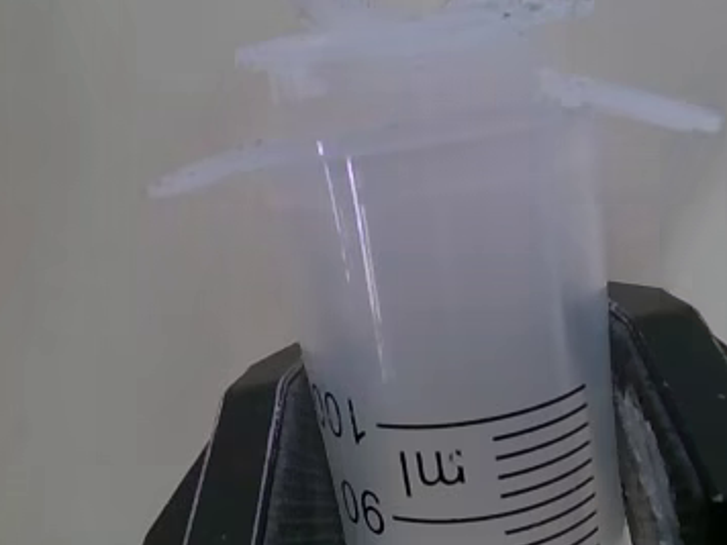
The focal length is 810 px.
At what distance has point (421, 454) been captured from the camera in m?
0.08

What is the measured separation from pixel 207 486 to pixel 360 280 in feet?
0.08

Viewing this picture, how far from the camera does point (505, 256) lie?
7.7 cm

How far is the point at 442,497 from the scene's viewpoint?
0.08 metres

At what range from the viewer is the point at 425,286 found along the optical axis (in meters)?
0.08

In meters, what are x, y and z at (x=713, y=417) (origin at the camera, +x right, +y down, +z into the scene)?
(0.029, 0.012, 0.066)

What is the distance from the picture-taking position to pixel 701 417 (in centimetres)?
6.6

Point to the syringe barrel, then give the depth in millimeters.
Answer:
(460, 366), 78 millimeters

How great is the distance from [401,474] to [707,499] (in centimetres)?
3.1

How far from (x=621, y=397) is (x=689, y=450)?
0.69 inches

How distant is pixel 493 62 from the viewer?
0.246 feet

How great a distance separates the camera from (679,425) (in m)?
0.07

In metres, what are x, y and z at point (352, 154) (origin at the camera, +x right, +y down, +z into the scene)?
(-0.001, -0.011, 0.076)

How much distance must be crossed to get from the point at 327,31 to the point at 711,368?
47 millimetres

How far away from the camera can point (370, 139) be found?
7.6cm
